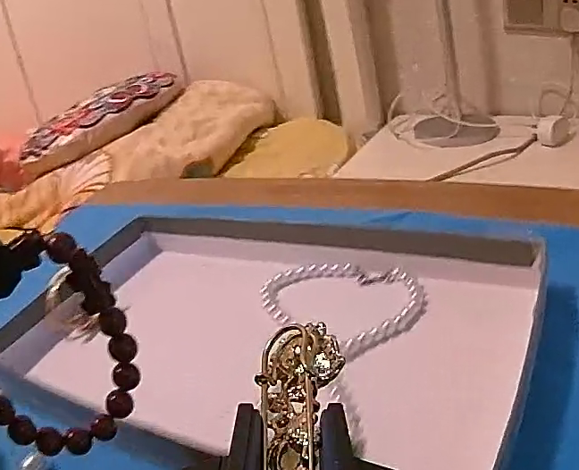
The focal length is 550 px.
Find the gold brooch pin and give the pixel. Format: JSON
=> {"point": [297, 403]}
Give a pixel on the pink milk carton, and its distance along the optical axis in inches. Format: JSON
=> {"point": null, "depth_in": null}
